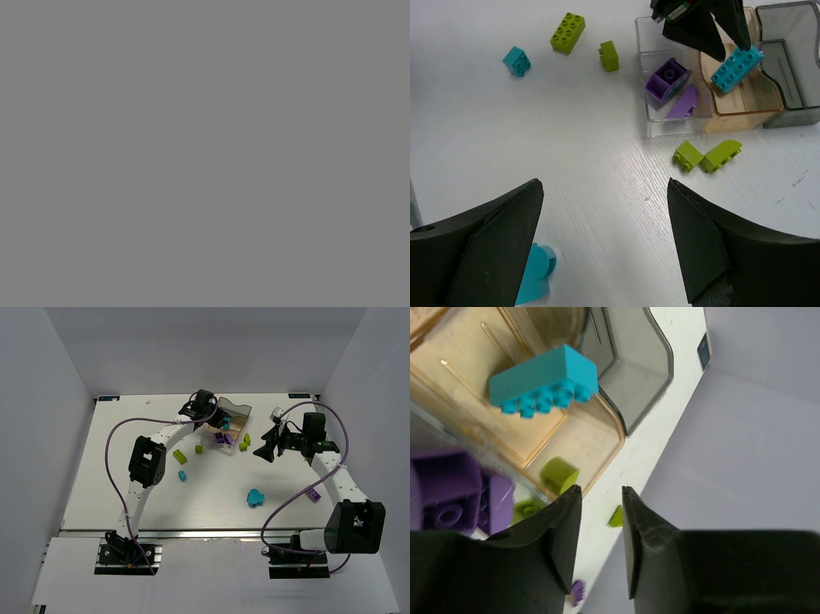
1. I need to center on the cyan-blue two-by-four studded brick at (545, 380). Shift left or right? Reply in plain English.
Relative to my fingers, the cyan-blue two-by-four studded brick at (545, 380) is on my left.
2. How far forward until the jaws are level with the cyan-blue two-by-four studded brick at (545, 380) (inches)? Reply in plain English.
Moving straight along its axis, the tool tip reaches the level of the cyan-blue two-by-four studded brick at (545, 380) after 1.7 inches.
